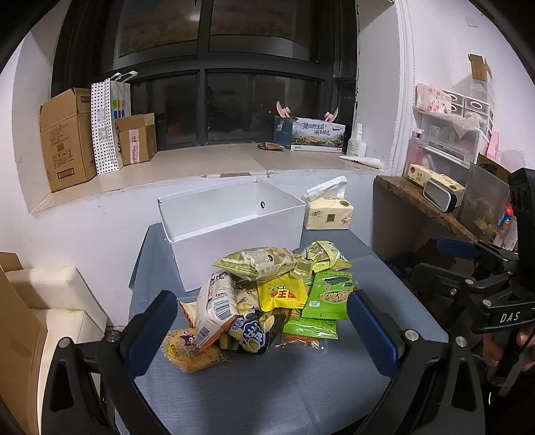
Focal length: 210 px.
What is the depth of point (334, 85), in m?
0.927
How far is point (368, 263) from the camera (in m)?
0.450
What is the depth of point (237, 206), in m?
0.578
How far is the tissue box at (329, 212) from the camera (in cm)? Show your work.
Physical span ≈ 8.9 cm
Edge pixels: (329, 197), (329, 229)
Apparent span = 229 - 197 = 32 px
Distance = focal length × physical span / apparent span = 210 × 8.9 / 32 = 58.4 cm
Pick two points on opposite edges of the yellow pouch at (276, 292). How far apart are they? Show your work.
Physical span ≈ 7.8 cm
Edge pixels: (259, 294), (305, 289)
Apparent span = √((305 - 259)² + (294 - 289)²) = 46 px
